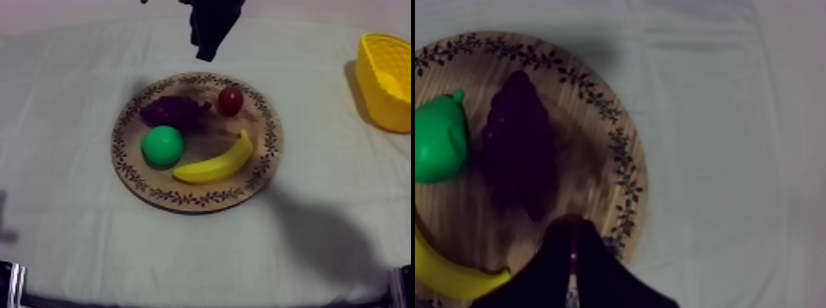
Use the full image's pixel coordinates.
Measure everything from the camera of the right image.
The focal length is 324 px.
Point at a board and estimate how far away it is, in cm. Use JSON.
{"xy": [626, 166], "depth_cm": 31.8}
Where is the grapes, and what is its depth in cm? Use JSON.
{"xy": [519, 141], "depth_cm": 25.6}
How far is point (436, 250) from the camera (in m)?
0.275
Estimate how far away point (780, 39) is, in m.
0.388
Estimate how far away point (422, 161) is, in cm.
22.4
